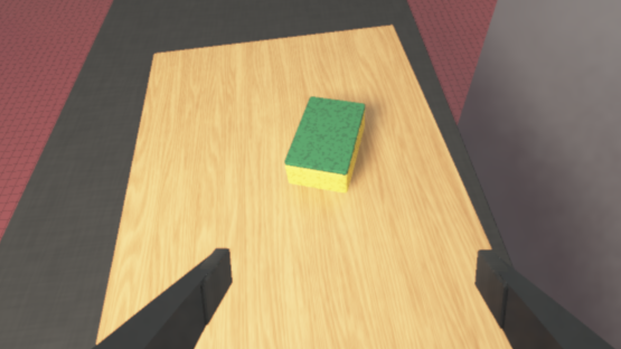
Query: The sponge at 326,144, left or right of the fingertips, and how much?
Result: 29 mm left
Query: Please report the left/right offset of the spot at 242,195 from the gripper.
Result: 122 mm left
Query: my fingertips and the spot at 376,238: how far apart?
Result: 250 mm
